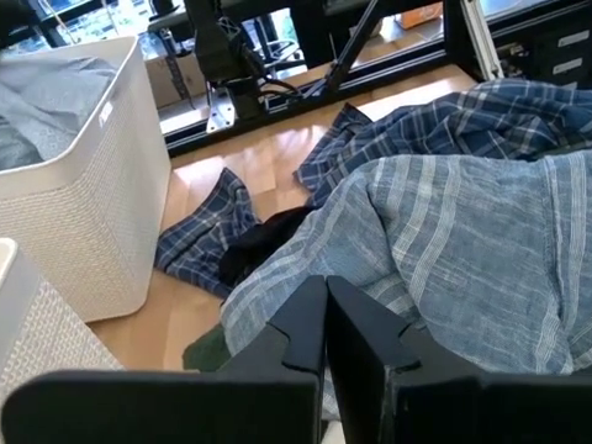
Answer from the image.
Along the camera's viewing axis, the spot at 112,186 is 16 inches out.
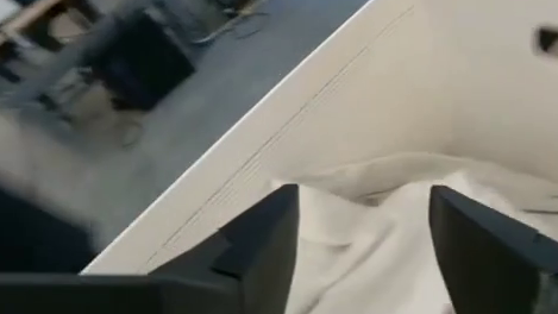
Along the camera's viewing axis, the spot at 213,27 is 114 inches out.
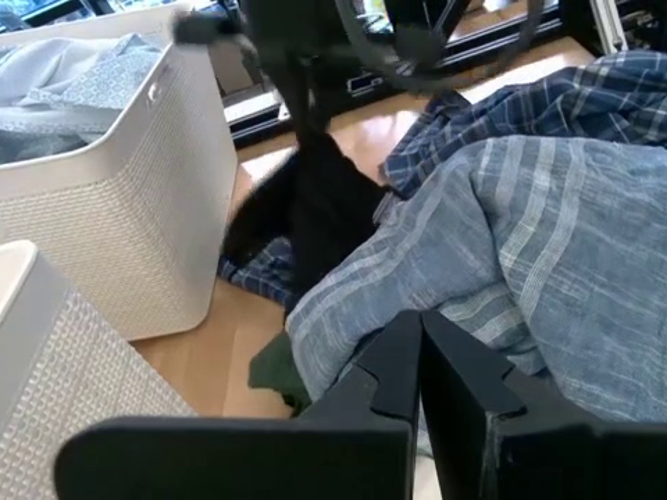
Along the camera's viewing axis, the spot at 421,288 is 9 inches out.
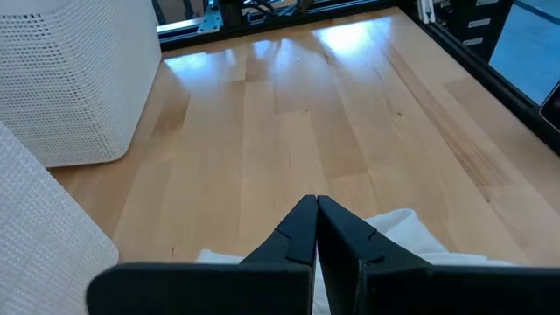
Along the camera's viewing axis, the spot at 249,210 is 12 inches out.
